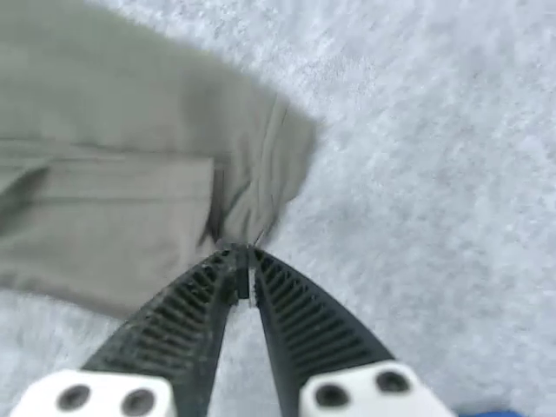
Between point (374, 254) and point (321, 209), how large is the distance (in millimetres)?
43

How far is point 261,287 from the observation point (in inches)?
4.38

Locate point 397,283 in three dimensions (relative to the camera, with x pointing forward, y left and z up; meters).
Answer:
(0.236, -0.074, -0.048)

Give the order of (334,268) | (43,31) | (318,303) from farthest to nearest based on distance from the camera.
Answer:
1. (334,268)
2. (43,31)
3. (318,303)

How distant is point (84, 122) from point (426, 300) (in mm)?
215

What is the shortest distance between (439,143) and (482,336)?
0.125 m

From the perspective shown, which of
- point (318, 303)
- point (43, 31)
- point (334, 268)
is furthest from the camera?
point (334, 268)

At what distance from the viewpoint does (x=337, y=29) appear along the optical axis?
215 millimetres

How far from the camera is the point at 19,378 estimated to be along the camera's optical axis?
0.200m

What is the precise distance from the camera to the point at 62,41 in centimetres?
19.1

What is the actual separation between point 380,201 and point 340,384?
16.6 centimetres

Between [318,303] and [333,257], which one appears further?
[333,257]

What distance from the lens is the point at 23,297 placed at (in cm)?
19.7

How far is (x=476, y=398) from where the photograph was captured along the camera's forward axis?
0.251 m

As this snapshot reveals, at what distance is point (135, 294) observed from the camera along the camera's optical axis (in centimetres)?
20.8

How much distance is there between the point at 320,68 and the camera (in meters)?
0.216

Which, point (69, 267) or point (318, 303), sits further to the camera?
point (69, 267)

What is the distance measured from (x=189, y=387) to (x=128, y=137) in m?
0.150

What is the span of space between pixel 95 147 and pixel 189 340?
141 millimetres

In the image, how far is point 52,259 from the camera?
19.8cm

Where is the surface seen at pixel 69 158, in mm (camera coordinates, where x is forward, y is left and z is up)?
(195, 100, 22)

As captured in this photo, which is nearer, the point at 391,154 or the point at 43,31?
the point at 43,31

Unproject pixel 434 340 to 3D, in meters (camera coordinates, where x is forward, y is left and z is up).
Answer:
(0.243, -0.099, -0.084)
